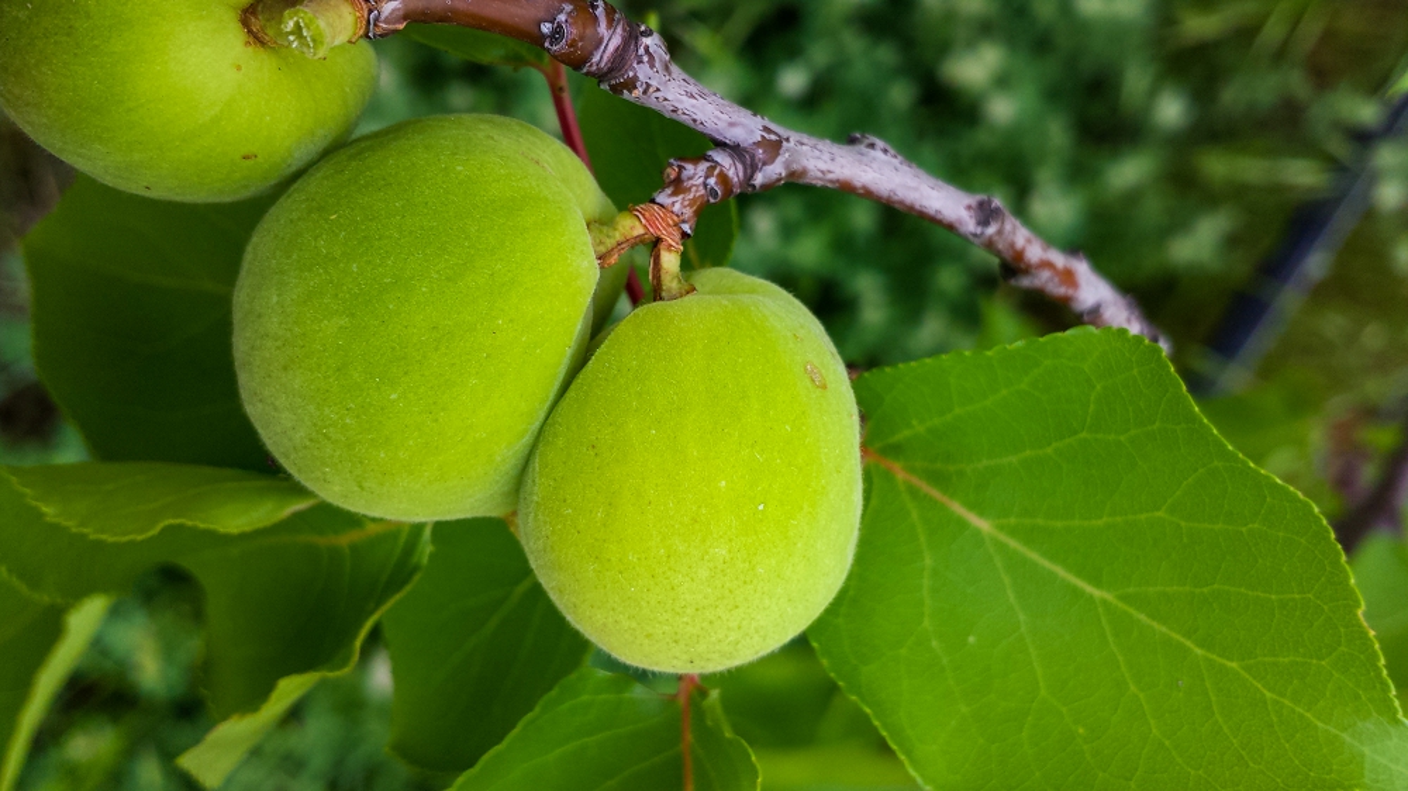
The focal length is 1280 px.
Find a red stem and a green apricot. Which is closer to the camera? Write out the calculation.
Red stem: pixel (580, 147), depth ≈ 15.2 cm
Green apricot: pixel (420, 313), depth ≈ 11.1 cm
Comparison: 11.1 < 15.2
Closer: green apricot
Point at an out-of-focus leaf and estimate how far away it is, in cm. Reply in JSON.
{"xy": [142, 325], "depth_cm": 14.8}
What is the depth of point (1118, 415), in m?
0.132
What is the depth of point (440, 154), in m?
0.116
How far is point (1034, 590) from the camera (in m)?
0.136
